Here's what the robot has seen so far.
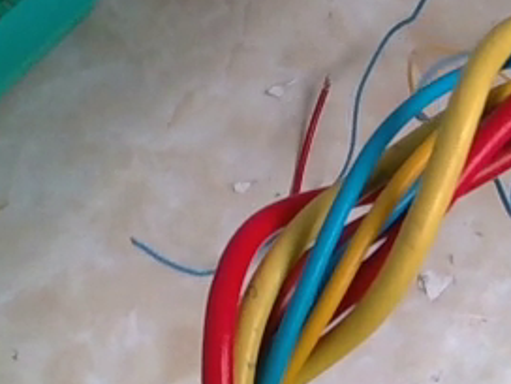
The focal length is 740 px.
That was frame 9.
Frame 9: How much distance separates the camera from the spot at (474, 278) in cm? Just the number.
34.5
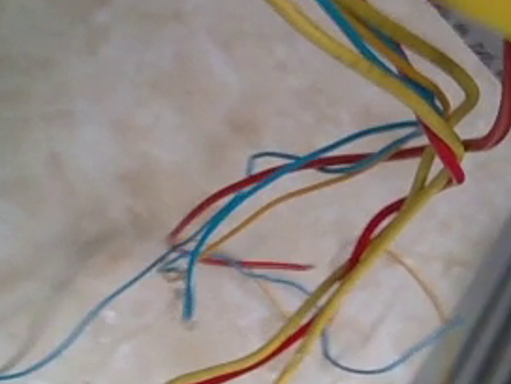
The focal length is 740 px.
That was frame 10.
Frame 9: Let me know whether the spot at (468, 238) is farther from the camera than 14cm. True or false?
true
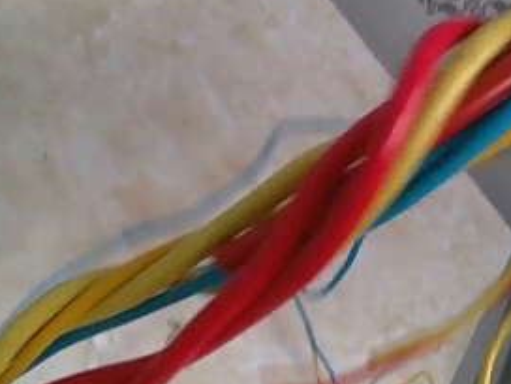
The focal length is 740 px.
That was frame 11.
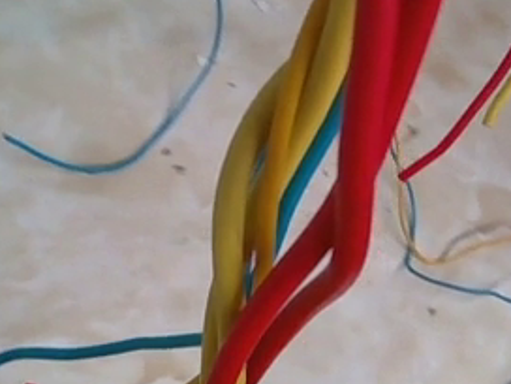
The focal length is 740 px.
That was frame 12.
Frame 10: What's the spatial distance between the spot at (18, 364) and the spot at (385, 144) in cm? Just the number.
29.8
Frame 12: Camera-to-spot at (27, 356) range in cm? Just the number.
25.0
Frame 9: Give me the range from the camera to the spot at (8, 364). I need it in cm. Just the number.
30.2
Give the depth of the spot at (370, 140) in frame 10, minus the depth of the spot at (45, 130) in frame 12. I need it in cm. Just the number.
23.1
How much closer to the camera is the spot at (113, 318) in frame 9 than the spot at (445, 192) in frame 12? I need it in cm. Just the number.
7.0
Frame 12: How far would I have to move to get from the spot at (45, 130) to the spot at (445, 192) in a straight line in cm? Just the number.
20.8
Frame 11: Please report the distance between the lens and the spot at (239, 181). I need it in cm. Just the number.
41.1
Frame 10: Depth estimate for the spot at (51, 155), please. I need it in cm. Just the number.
36.9
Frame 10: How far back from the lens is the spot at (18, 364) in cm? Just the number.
31.5
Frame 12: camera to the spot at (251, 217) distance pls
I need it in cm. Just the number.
8.2
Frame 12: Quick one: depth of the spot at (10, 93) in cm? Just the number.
27.6
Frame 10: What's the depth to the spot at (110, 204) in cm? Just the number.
37.5
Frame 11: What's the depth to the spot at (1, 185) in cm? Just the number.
29.7
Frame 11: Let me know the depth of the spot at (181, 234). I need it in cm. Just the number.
35.5
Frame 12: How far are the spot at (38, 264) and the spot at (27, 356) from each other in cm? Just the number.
3.2
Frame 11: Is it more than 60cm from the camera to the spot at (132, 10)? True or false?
false
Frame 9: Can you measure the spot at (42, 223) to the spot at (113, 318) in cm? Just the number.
5.3
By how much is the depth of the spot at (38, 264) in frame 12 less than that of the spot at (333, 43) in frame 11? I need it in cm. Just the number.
33.3
